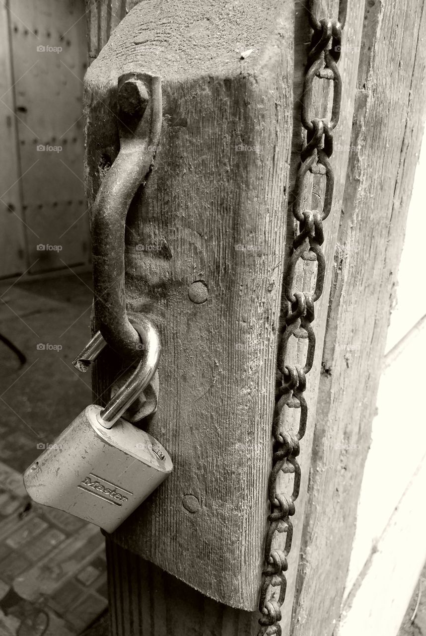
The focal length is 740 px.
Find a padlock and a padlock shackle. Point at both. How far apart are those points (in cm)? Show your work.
Padlock: pixel (104, 455), depth ≈ 29.3 cm
Padlock shackle: pixel (137, 375), depth ≈ 29.2 cm
Difference across the image ≈ 3.4 cm
Depth difference = 29.3 - 29.2 = 0.1 cm
Distance = √(difference across the image² + depth difference²) = √(3.4² + 0.1²) = 3.4 cm
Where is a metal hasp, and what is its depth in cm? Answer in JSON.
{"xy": [119, 202], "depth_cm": 27.1}
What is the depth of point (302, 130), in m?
0.27
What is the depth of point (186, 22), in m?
0.28
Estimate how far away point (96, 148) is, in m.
0.29
